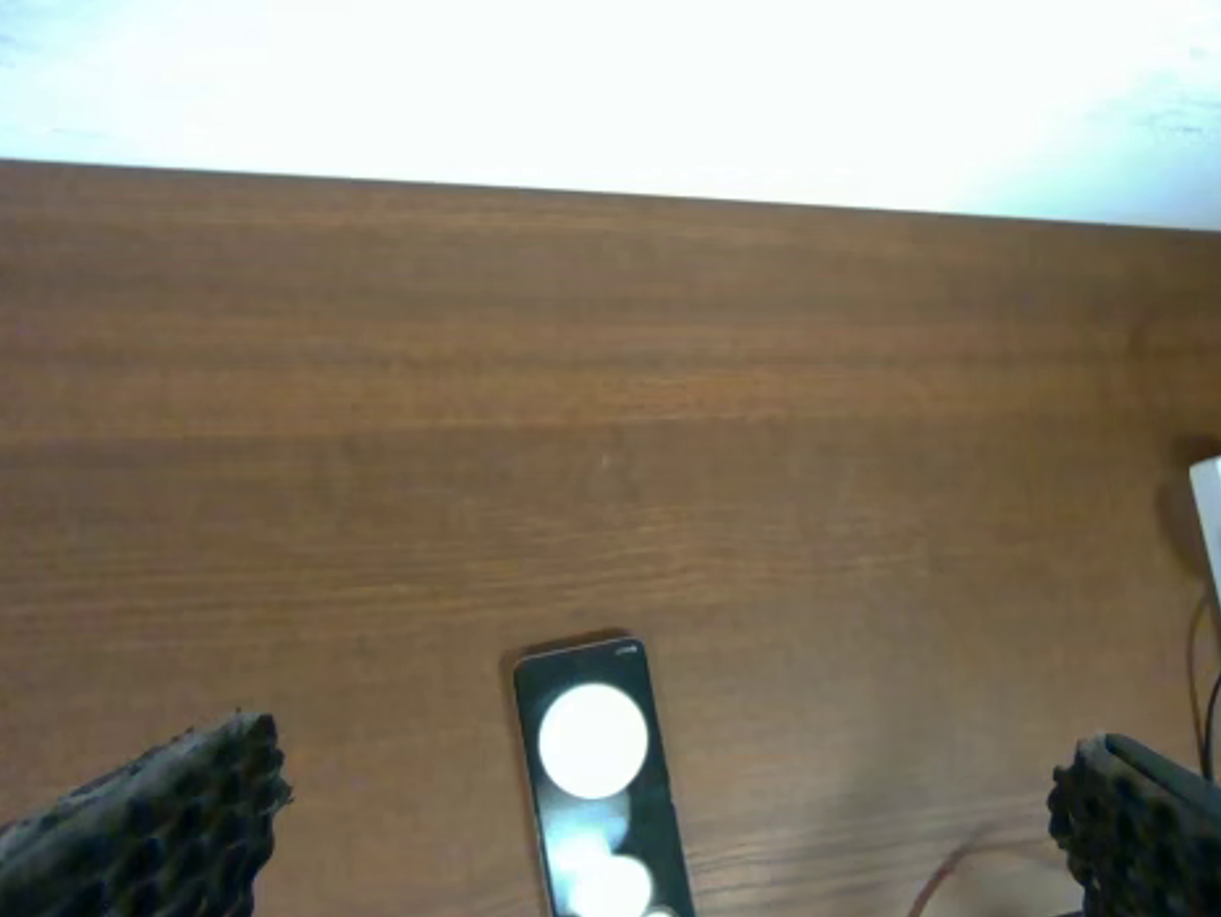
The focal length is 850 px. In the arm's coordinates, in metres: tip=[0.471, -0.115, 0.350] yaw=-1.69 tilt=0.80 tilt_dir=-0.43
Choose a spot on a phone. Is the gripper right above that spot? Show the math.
Phone: pixel (614, 863)
Where the gripper would land: (472, 741)
Offset right in the image ≈ 0.073 m
Offset up in the image ≈ -0.058 m
Image right, in the arm's axes = (cos(yaw), sin(yaw)) = (cos(-1.69), sin(-1.69)) = (-0.119, -0.993)
Image up, in the arm's axes = (-sin(yaw), cos(yaw)) = (0.993, -0.119)
Move = offset right × image right + offset up × image up = 0.073 × (-0.119, -0.993) + (-0.058) × (0.993, -0.119) = (-0.066, -0.066) m
Target = tip + move = (0.471, -0.115) + (-0.066, -0.066) = (0.405, -0.181) m
Length of the move = √((-0.066)² + (-0.066)²) = 0.093 m
Lined up (within 0.02 m)? 0.093 ≥ 0.02, so no
